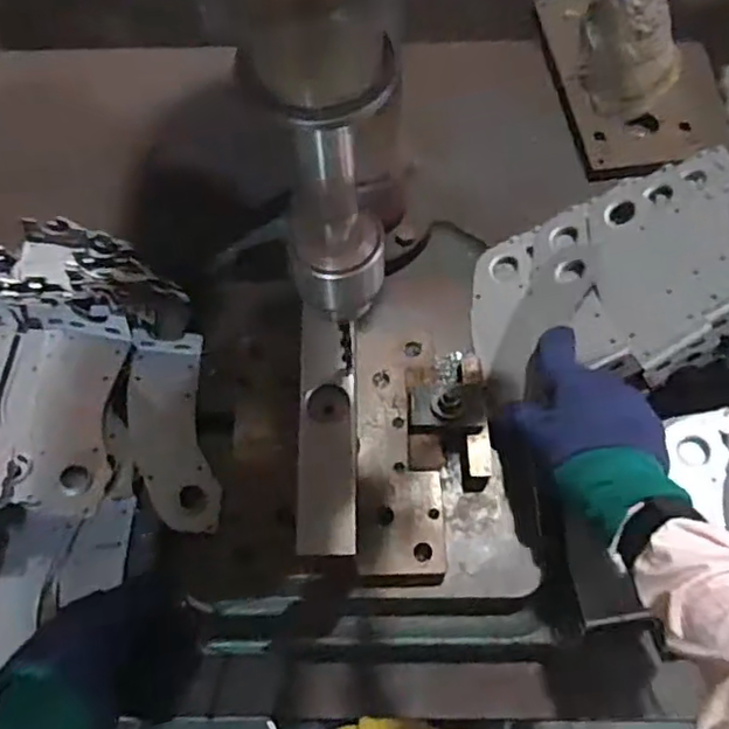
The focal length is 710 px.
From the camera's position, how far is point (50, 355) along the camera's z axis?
0.631 meters

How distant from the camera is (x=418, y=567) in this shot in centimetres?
55.7

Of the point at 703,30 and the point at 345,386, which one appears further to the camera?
the point at 703,30

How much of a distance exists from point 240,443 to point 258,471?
1.18 inches

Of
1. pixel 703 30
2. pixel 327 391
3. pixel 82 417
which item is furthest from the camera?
pixel 703 30

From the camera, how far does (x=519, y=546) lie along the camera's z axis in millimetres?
580

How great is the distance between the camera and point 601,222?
655 millimetres

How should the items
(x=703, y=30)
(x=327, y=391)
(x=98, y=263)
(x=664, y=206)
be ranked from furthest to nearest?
(x=703, y=30)
(x=98, y=263)
(x=664, y=206)
(x=327, y=391)

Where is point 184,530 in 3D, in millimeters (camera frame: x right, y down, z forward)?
(-150, 138, 587)

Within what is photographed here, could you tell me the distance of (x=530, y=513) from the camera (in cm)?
59.7

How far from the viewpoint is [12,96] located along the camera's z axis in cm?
102.4

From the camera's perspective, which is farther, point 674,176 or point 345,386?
point 674,176

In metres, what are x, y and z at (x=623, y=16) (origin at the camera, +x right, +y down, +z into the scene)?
(0.115, -0.154, 0.313)

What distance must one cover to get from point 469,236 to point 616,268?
7.12 inches

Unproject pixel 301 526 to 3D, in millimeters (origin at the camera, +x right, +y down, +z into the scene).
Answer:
(-42, 109, 473)

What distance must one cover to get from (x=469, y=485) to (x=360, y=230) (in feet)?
0.997

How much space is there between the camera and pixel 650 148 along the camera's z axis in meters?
0.832

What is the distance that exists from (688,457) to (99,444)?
50.3cm

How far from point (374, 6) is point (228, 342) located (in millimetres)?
418

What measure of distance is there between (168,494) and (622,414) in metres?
0.374

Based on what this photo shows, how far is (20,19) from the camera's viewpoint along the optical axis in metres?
1.242

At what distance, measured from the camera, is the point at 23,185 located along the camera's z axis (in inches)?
41.18

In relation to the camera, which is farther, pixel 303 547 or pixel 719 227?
pixel 719 227
